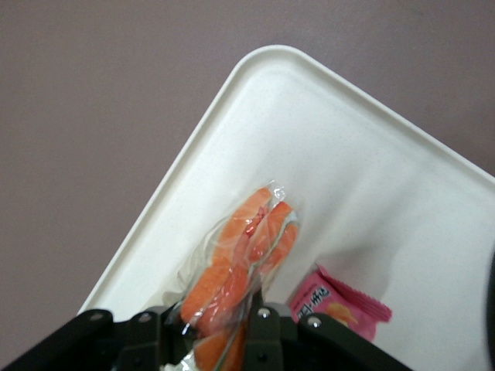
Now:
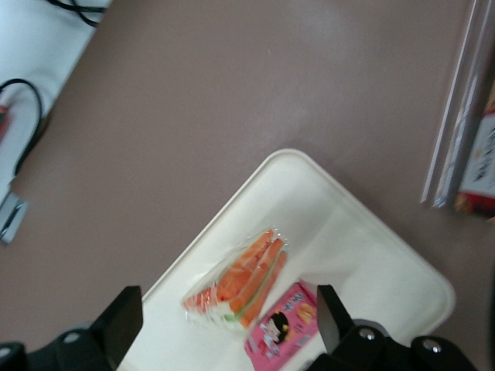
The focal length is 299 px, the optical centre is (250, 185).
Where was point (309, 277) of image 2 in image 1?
[333, 260]
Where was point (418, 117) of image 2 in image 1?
out of view
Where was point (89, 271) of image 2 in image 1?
out of view
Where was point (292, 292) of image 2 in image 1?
[309, 287]
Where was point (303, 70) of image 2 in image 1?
out of view
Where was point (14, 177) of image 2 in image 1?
out of view
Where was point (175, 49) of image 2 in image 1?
out of view
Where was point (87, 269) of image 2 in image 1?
out of view
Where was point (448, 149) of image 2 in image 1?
out of view
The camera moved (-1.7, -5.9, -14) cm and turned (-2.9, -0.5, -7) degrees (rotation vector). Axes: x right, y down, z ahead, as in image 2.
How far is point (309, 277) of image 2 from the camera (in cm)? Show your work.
In image 1: (333, 260)
Lens distortion: small
Corrected for the turn = (333, 260) rotated by (2.9, 0.5, 7) degrees = (326, 254)
Shift in y = 254 - 277 = -23 px
Pixels from centre = 254 - 185 = 69 px
Depth = (focal length * move down - pixels from centre * move ahead) / shift = (299 * (-5.9) - 69 * (-14)) / (-23) = (-1764.1 - (-966)) / (-23) = -798.1 / (-23) = 34.7 cm
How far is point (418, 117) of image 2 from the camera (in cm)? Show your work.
In image 1: out of view, so can't triangulate
Depth by eye: about 32.3 cm
